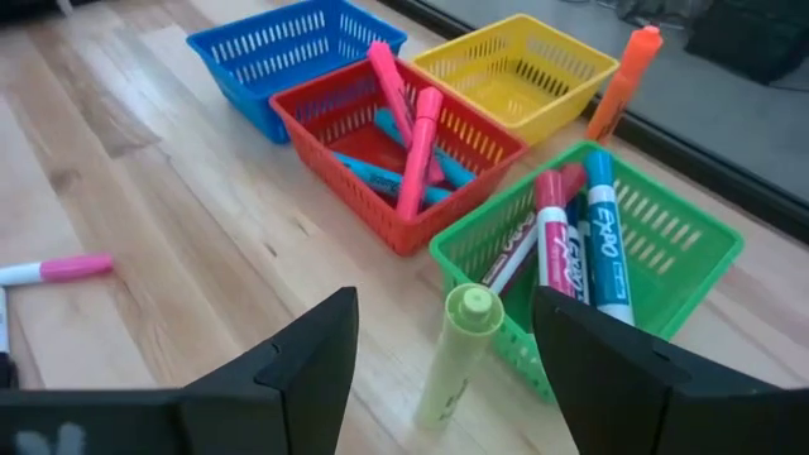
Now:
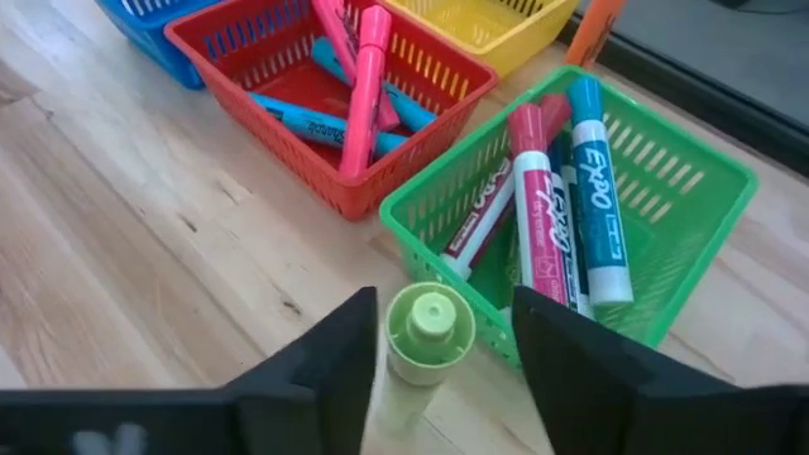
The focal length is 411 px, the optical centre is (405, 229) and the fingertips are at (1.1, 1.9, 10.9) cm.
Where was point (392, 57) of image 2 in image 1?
[441, 126]
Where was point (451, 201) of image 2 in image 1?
[485, 244]
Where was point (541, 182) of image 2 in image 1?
[559, 232]
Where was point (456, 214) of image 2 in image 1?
[488, 255]
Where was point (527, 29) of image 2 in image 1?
[554, 109]
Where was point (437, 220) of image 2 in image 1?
[473, 259]
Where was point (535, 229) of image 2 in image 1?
[552, 268]
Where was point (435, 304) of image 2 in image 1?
[478, 294]
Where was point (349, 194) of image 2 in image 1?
[404, 232]
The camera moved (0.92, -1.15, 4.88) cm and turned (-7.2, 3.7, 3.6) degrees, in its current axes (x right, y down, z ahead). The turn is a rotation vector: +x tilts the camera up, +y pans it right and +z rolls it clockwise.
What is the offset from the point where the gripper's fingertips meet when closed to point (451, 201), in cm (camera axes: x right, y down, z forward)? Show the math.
Match in image 1: (485, 244)
Lens distortion: small
Corrected for the turn = (485, 244) rotated by (7.2, -3.7, -3.6) degrees = (457, 188)
Shift in y = 188 - 201 = -13 px
Pixels from centre = 188 - 229 = -41 px
Depth = (focal length * move down - pixels from centre * move ahead) / shift = (411 * (-1.15) - (-41) * 4.88) / (-13) = (-472.65 - (-200.08)) / (-13) = -272.57 / (-13) = 21.0 cm
Right of the camera = (x - centre x) * depth / focal length = (451 - 405) * 21.0 / 411 = 2.4 cm
Down from the camera = (y - centre y) * depth / focal length = (201 - 229) * 21.0 / 411 = -1.4 cm
From the fingertips = (right, down, depth) - fingertips = (2.4, -1.4, 21.0) - (1.1, 1.9, 10.9) = (1.3, -3.3, 10.1) cm
If I closed now, would that point be between the fingertips? no
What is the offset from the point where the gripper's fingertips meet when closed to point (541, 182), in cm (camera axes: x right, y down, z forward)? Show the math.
Match in image 1: (559, 232)
Lens distortion: small
Corrected for the turn = (559, 232) rotated by (7.2, -3.7, -3.6) degrees = (529, 172)
Shift in x = 529 - 541 = -12 px
Pixels from centre = 529 - 405 = 124 px
Depth = (focal length * move right - pixels from centre * move ahead) / shift = (411 * 0.92 - 124 * 4.88) / (-12) = (378.12 - 605.12) / (-12) = -227 / (-12) = 18.9 cm
Right of the camera = (x - centre x) * depth / focal length = (541 - 405) * 18.9 / 411 = 6.3 cm
Down from the camera = (y - centre y) * depth / focal length = (182 - 229) * 18.9 / 411 = -2.2 cm
From the fingertips = (right, down, depth) - fingertips = (6.3, -2.2, 18.9) - (1.1, 1.9, 10.9) = (5.2, -4.1, 8.0) cm
If I closed now, would that point be between the fingertips? no
